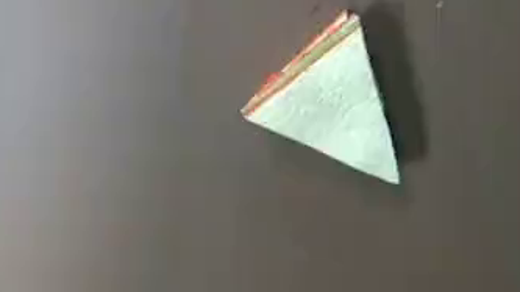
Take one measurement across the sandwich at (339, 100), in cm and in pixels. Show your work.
Real size ≈ 9.4 cm
Endpoints: (317, 150), (365, 45)
Size in pixels = √((365 - 317)² + (150 - 45)²) = 115 px
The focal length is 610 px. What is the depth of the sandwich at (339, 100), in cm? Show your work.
Depth = focal length · real size / size in pixels = 610 · 9.4 / 115 = 49.9 cm
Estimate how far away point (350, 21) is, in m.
0.486
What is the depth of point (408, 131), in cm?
54.3
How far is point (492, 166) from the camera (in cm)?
54.9
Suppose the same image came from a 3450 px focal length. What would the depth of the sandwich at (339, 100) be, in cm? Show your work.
Depth = focal length · real size / size in pixels = 3450 · 9.4 / 115 = 282.0 cm
